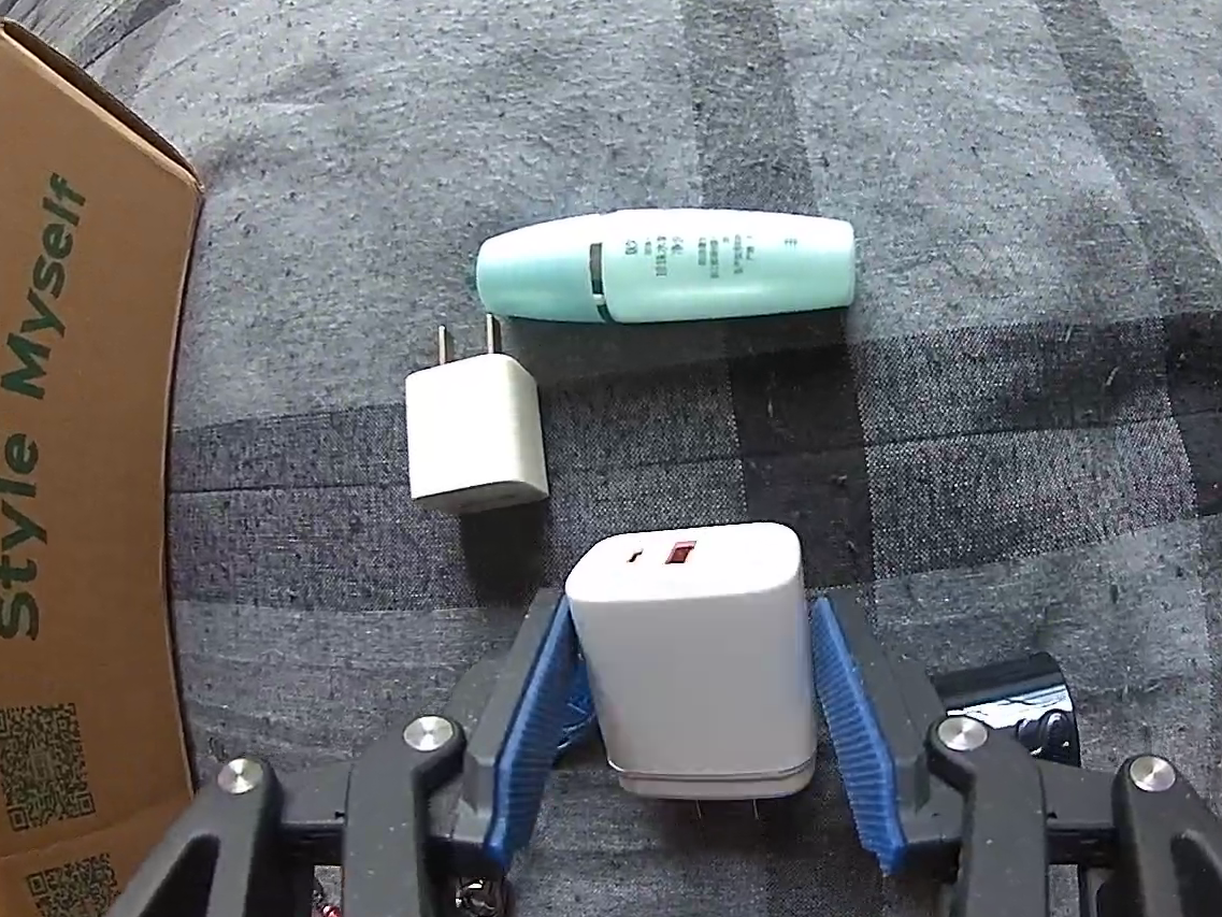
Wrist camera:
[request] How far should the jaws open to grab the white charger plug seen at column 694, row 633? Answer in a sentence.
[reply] I'd say 0.038 m.
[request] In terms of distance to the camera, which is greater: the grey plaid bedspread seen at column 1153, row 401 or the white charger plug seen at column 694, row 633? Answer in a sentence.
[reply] The grey plaid bedspread is the more distant one.
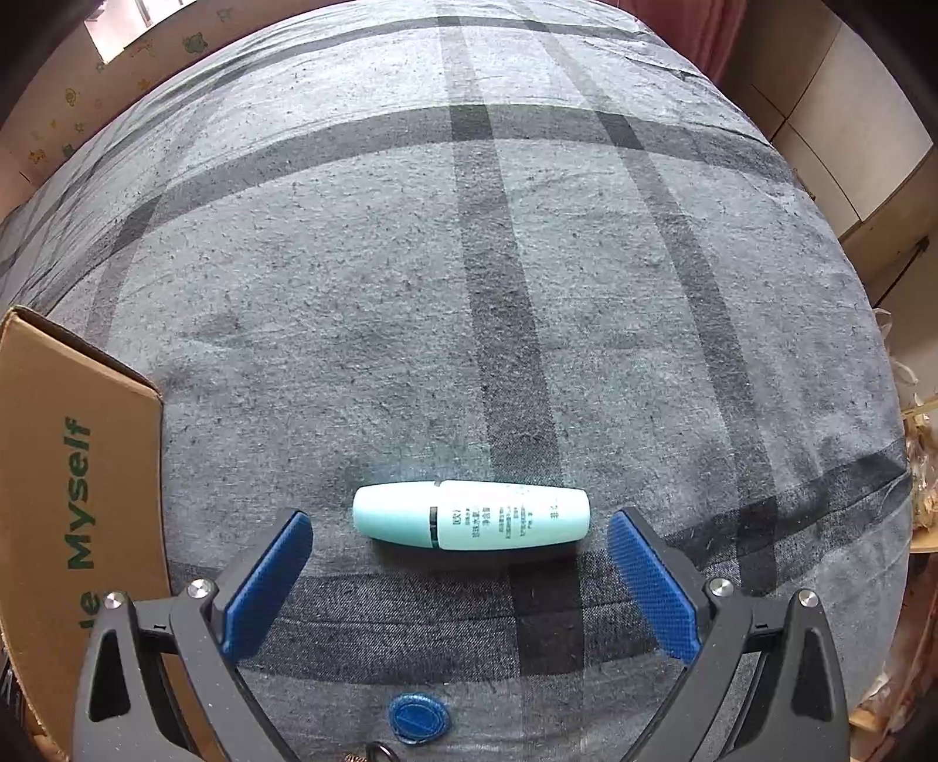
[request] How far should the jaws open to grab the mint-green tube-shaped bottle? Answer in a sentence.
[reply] I'd say 0.025 m.
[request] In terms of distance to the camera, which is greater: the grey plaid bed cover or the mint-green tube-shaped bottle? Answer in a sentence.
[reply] The grey plaid bed cover is the more distant one.
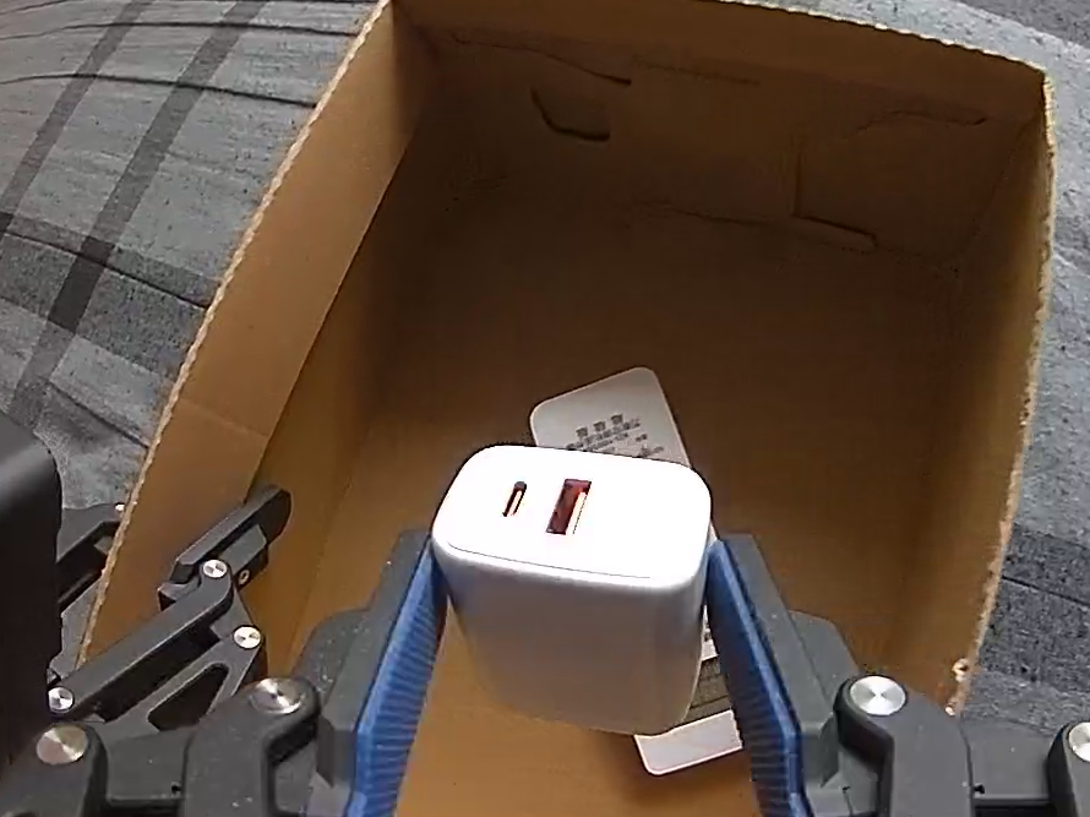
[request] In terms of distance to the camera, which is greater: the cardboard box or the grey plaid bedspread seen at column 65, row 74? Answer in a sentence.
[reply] The grey plaid bedspread is the more distant one.
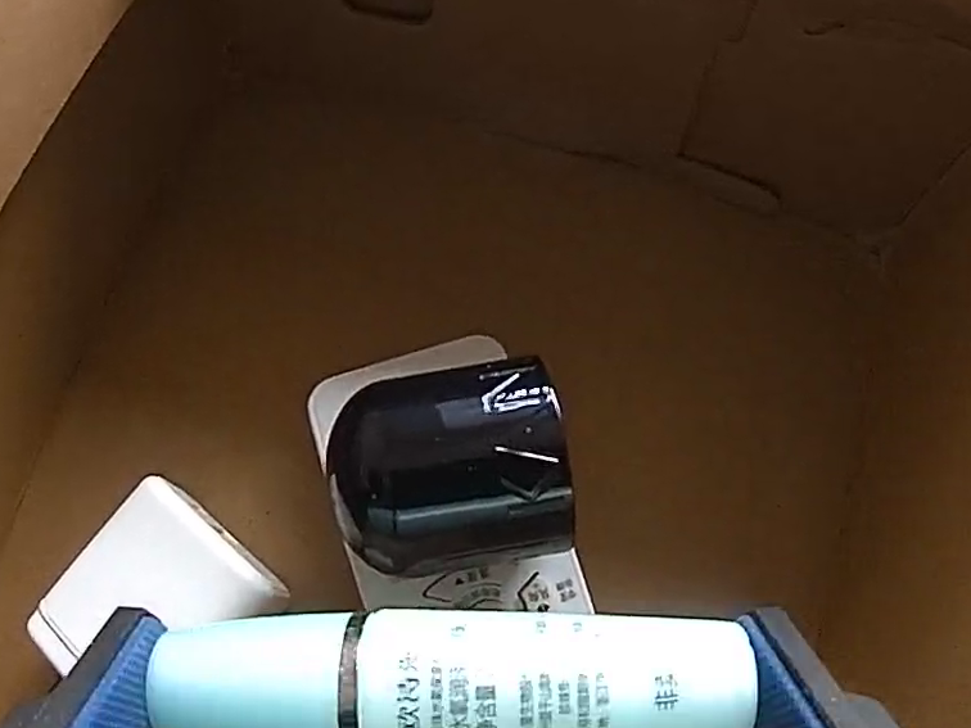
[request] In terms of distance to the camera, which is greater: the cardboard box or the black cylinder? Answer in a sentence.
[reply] The cardboard box is the more distant one.
